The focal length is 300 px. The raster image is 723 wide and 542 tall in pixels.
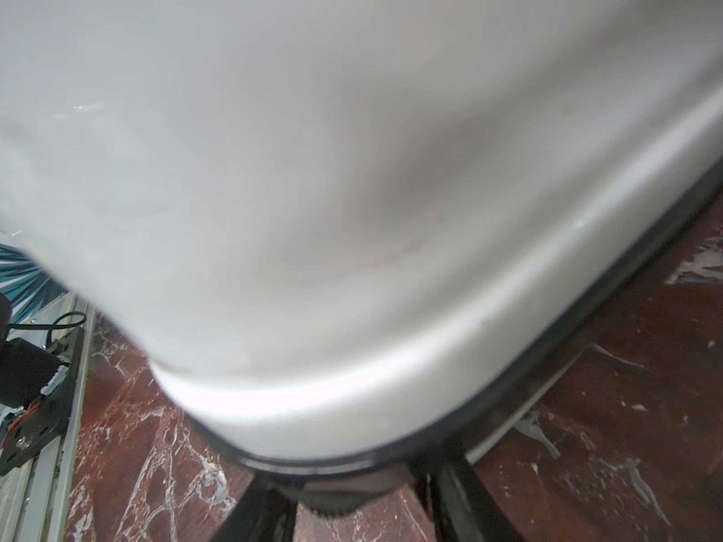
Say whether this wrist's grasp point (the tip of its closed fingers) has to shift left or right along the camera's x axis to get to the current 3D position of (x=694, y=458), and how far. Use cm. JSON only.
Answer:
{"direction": "right", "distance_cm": 14.9}

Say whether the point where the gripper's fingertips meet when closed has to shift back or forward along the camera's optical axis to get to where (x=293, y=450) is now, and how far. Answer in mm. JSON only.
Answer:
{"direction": "back", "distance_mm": 18}

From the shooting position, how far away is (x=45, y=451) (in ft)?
1.078

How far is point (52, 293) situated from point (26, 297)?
37 mm

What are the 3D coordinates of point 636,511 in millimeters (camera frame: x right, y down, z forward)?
(121, 99, 134)

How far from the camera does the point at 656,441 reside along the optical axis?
145mm

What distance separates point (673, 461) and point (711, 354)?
59 mm

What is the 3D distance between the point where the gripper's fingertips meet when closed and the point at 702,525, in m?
0.149

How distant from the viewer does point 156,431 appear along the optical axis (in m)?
0.284

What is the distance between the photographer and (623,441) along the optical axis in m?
0.150

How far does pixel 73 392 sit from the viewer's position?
0.381 metres

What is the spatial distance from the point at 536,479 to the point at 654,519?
1.74 inches

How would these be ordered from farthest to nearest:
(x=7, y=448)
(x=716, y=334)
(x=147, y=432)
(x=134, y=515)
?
(x=7, y=448) > (x=147, y=432) > (x=134, y=515) > (x=716, y=334)

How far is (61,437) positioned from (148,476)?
173 millimetres

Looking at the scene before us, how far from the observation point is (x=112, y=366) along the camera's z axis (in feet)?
1.265

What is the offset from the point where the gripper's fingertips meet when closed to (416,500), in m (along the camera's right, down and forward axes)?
(0.029, 0.068, 0.073)

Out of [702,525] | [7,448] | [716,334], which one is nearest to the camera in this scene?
[702,525]

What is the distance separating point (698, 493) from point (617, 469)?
2.7 cm

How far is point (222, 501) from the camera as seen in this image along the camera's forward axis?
21.5 centimetres

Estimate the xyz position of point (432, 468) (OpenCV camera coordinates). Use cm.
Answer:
(1.6, 4.0, 6.7)

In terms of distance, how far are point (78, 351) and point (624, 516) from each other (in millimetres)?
606

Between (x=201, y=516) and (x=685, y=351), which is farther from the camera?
(x=201, y=516)

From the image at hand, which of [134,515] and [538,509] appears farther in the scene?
[134,515]

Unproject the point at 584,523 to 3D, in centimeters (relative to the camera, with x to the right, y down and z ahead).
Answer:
(10.1, 10.7, 13.8)

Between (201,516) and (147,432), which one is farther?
(147,432)

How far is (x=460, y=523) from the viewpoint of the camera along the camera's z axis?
2.55 inches

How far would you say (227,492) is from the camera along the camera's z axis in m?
0.217
